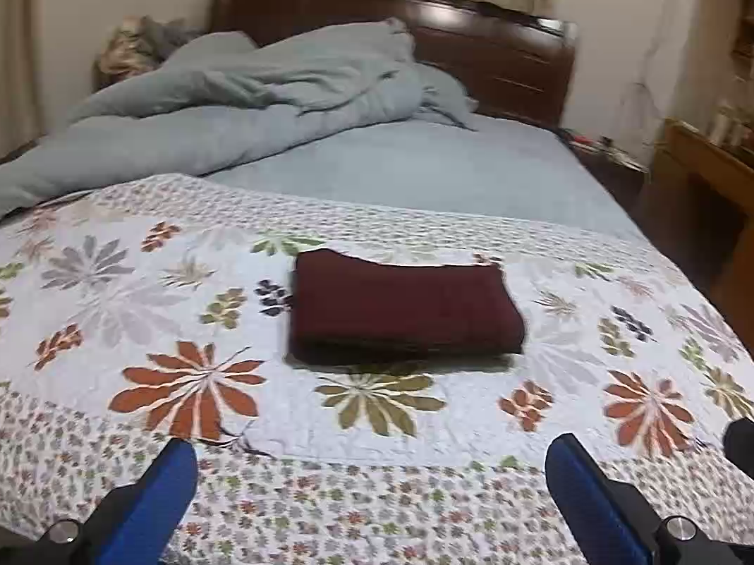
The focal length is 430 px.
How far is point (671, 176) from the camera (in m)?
1.947
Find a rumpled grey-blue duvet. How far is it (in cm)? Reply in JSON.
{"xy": [231, 117], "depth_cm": 102.9}
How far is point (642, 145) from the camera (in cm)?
204.9
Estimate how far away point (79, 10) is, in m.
1.220
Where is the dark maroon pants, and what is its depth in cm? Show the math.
Location: (404, 311)
Edges: (289, 304), (523, 317)
Size in pixels = sqrt((523 - 289)^2 + (317 - 304)^2) = 234 px
True size ≈ 31.1 cm
Distance = focal length * true size / size in pixels = 430 * 31.1 / 234 = 57.1 cm
